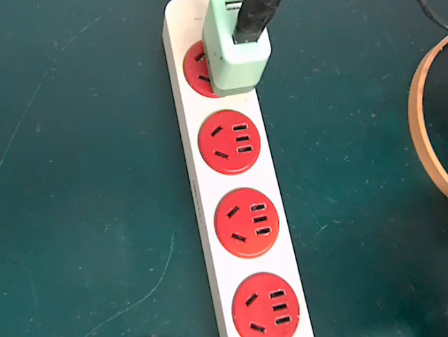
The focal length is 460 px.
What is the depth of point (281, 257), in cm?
25.3
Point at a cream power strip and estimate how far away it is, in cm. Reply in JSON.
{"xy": [248, 224], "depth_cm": 25.2}
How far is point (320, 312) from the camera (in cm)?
27.5
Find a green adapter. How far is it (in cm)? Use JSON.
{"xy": [231, 50], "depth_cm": 23.1}
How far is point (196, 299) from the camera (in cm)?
26.8
